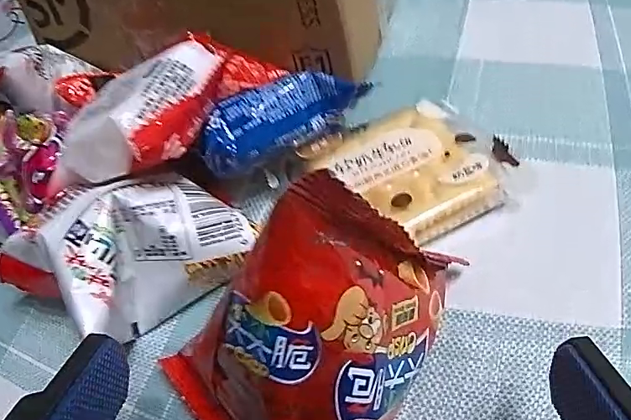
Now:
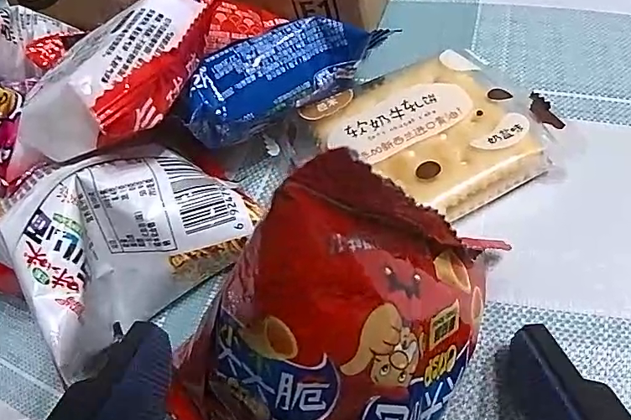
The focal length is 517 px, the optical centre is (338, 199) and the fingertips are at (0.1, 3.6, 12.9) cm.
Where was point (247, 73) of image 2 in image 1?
[253, 117]
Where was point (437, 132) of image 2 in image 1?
[411, 169]
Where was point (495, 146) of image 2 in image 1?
[458, 180]
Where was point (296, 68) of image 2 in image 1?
[294, 114]
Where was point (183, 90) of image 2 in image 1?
[201, 128]
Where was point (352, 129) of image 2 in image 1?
[340, 166]
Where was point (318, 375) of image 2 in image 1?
[304, 338]
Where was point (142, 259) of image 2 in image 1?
[162, 266]
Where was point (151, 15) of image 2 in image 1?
[176, 65]
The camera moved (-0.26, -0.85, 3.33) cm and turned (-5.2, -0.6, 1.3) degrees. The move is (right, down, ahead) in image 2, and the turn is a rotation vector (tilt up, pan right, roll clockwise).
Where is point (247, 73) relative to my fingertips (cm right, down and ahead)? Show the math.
Match in image 1: (253, 117)
Lens distortion: small
Corrected for the turn = (253, 117) rotated by (5.2, 0.6, -1.3) degrees = (255, 70)
Disparity in x = 255 - 247 = 8 px, too small to triangulate
Depth by eye ≈ 16.5 cm
Right of the camera ≈ -3.0 cm
Down from the camera ≈ -4.2 cm
From the fingertips = (right, down, depth) - fingertips = (-3.0, -4.2, 16.5) - (0.1, 3.6, 12.9) = (-3.1, -7.8, 3.6) cm
Between the fingers? no
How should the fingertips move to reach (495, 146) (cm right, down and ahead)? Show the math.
Match in image 1: (458, 180)
Lens distortion: too large to triangulate
Depth by eye ≈ 16.0 cm
Right of the camera ≈ 5.0 cm
Down from the camera ≈ -1.7 cm
From the fingertips = (right, down, depth) - fingertips = (5.0, -1.7, 16.0) - (0.1, 3.6, 12.9) = (4.9, -5.3, 3.1) cm
Between the fingers? no
